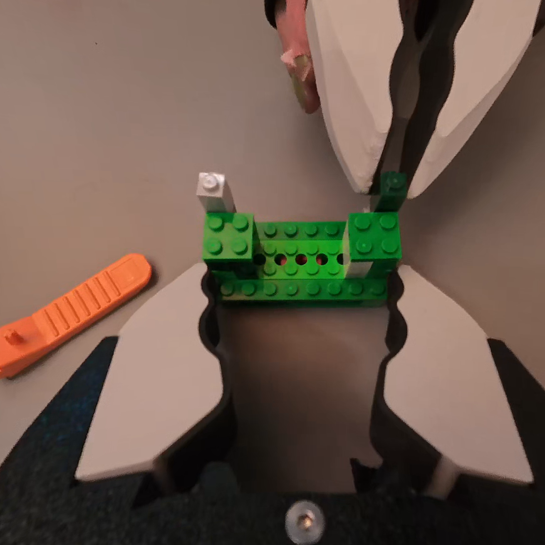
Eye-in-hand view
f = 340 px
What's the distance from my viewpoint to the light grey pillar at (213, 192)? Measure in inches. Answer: I'd say 4 inches.
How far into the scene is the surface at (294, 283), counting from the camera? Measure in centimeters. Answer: It's roughly 12 centimeters from the lens.
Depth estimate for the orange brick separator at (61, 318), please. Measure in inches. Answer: 6 inches.
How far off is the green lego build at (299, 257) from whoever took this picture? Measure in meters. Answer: 0.13 meters.
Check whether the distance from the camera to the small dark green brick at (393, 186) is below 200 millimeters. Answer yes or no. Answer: Yes
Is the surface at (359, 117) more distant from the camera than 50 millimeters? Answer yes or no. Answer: Yes
